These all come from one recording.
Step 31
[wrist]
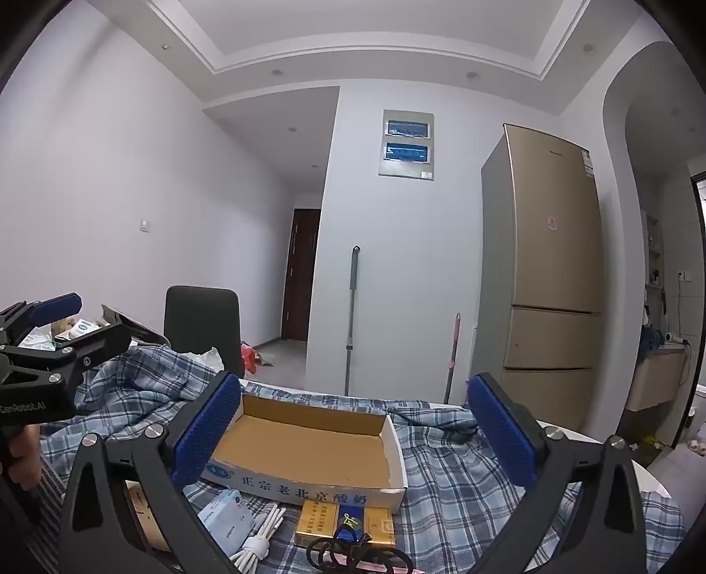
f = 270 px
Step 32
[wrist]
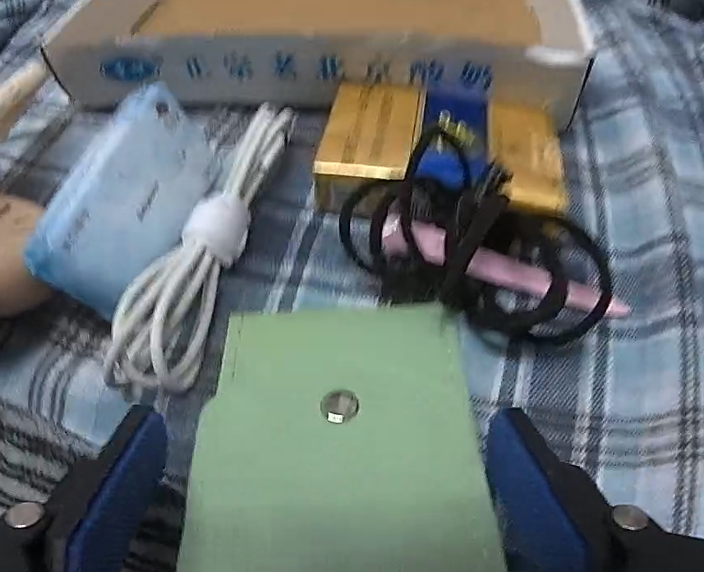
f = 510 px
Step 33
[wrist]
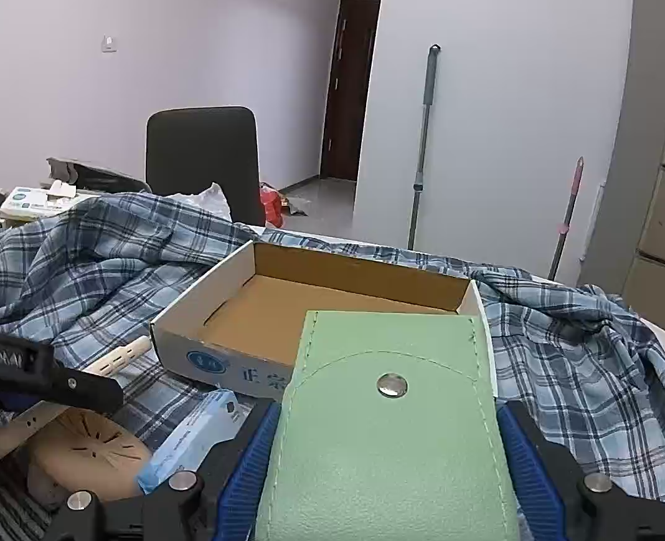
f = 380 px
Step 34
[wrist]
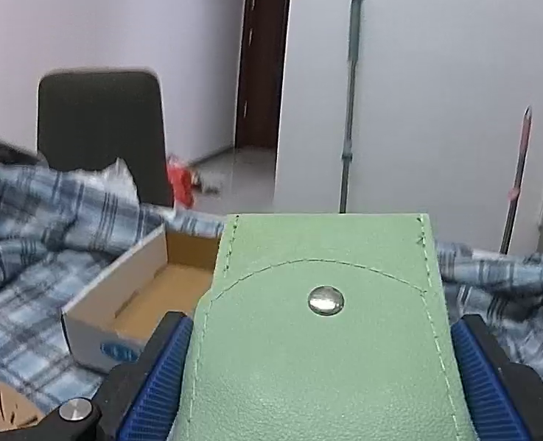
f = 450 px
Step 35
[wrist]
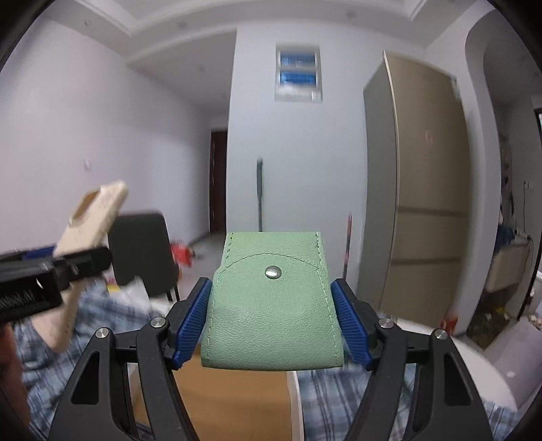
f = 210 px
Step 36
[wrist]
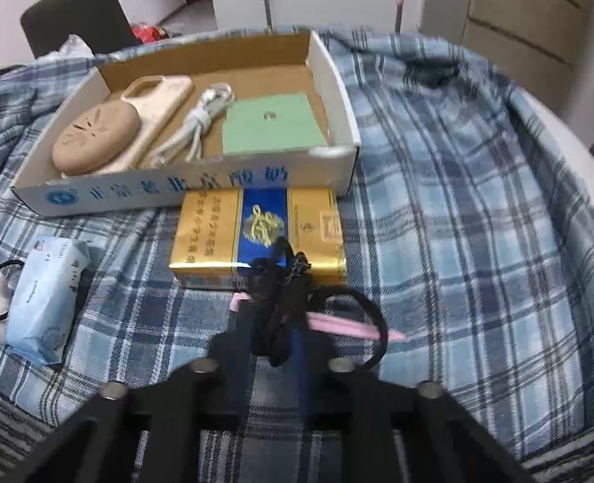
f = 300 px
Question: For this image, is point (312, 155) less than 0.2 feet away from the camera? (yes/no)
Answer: No.

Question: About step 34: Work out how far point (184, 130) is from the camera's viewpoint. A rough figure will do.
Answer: 12 feet.

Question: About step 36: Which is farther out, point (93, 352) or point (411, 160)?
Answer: Point (411, 160).

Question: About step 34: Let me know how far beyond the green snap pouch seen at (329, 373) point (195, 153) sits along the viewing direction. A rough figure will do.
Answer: 12 feet.

